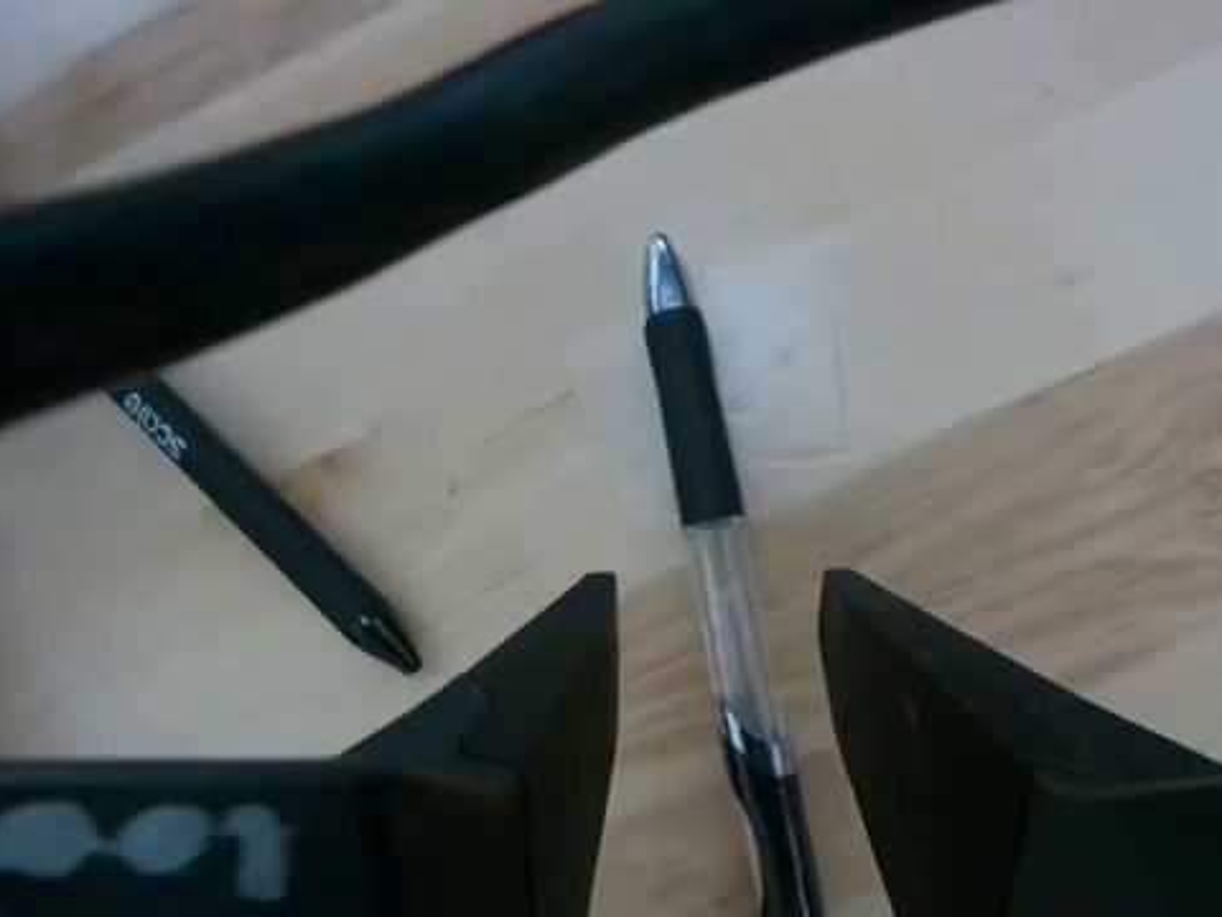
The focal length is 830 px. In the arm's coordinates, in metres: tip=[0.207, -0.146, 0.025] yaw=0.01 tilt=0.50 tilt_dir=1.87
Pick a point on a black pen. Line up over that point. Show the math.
Black pen: at (757, 739)
Where the gripper would land: (745, 601)
Error right in the picture ~ 0.002 m
Error up in the picture ~ -0.024 m
Picture right, in the arm's axes = (cos(yaw), sin(yaw)) = (cos(0.01), sin(0.01)) = (1.000, 0.010)
Picture up, in the arm's axes = (-sin(yaw), cos(yaw)) = (-0.010, 1.000)
Move = error right * picture right + error up * picture up = 0.002 * (1.000, 0.010) + (-0.024) * (-0.010, 1.000) = (0.002, -0.024) m
Target = tip + move = (0.207, -0.146) + (0.002, -0.024) = (0.209, -0.170) m
Length of the move = sqrt(0.002**2 + (-0.024)**2) = 0.024 m
Lined up already (within 0.02 m)? 0.024 >= 0.02, so no
